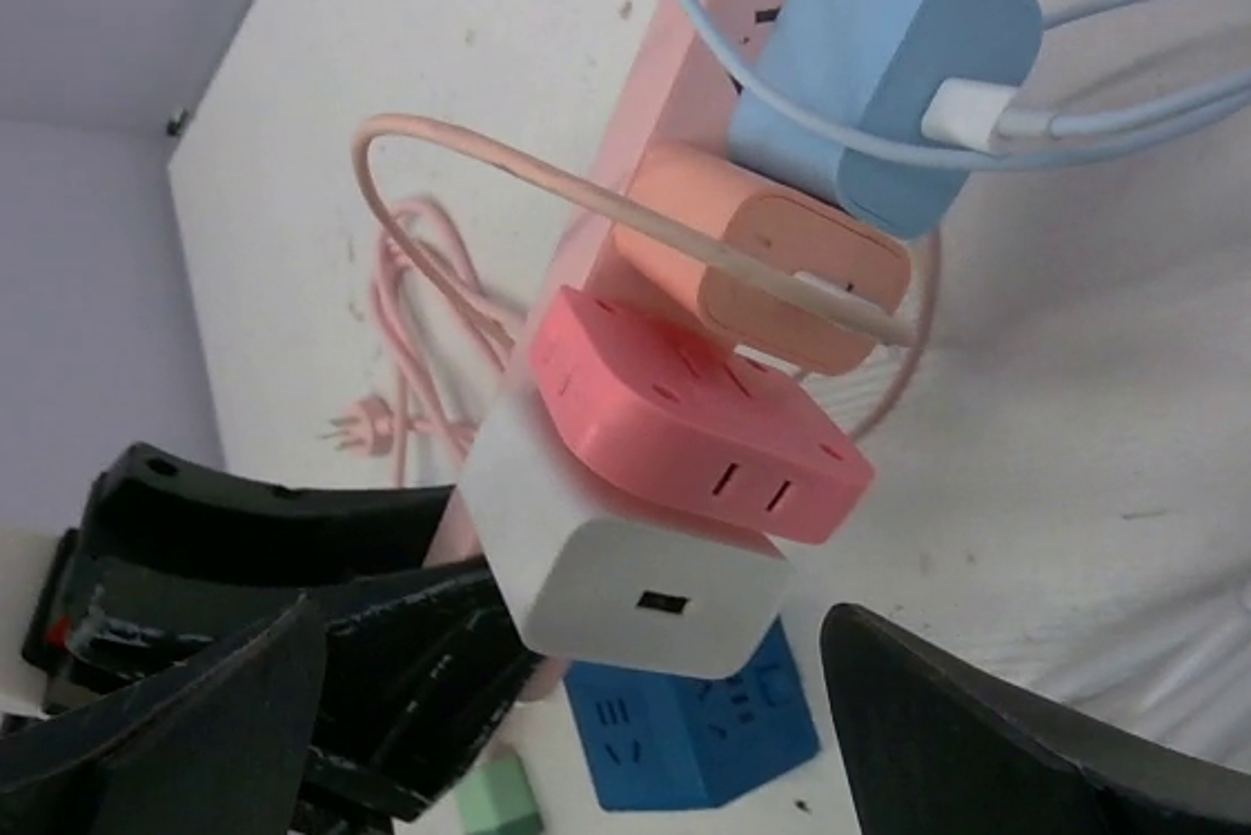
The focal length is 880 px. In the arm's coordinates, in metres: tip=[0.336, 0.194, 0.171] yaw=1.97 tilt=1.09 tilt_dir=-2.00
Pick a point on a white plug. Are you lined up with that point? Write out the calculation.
White plug: at (615, 580)
Where the gripper would land if lowered straight down: (685, 602)
Gap right in the image ≈ -0.004 m
Gap up in the image ≈ 0.005 m
Image right, in the arm's axes = (cos(yaw), sin(yaw)) = (cos(1.97), sin(1.97)) = (-0.389, 0.921)
Image up, in the arm's axes = (-sin(yaw), cos(yaw)) = (-0.921, -0.389)
Move = gap right × image right + gap up × image up = -0.004 × (-0.389, 0.921) + 0.005 × (-0.921, -0.389) = (-0.003, -0.006) m
New position = tip + move = (0.336, 0.194) + (-0.003, -0.006) = (0.333, 0.188) m
Distance to move = √((-0.003)² + (-0.006)²) = 0.007 m
Lined up (within 0.02 m)? 0.007 < 0.02, so yes
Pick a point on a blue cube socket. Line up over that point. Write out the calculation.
Blue cube socket: at (675, 742)
Where the gripper would land if lowered straight down: (685, 602)
Gap right in the image ≈ -0.077 m
Gap up in the image ≈ -0.074 m
Image right, in the arm's axes = (cos(yaw), sin(yaw)) = (cos(1.97), sin(1.97)) = (-0.389, 0.921)
Image up, in the arm's axes = (-sin(yaw), cos(yaw)) = (-0.921, -0.389)
Move = gap right × image right + gap up × image up = -0.077 × (-0.389, 0.921) + (-0.074) × (-0.921, -0.389) = (0.098, -0.042) m
New position = tip + move = (0.336, 0.194) + (0.098, -0.042) = (0.434, 0.152) m
Distance to move = √(0.098² + (-0.042)²) = 0.107 m
Lined up to begin with (within 0.02 m)? 0.107 ≥ 0.02, so no
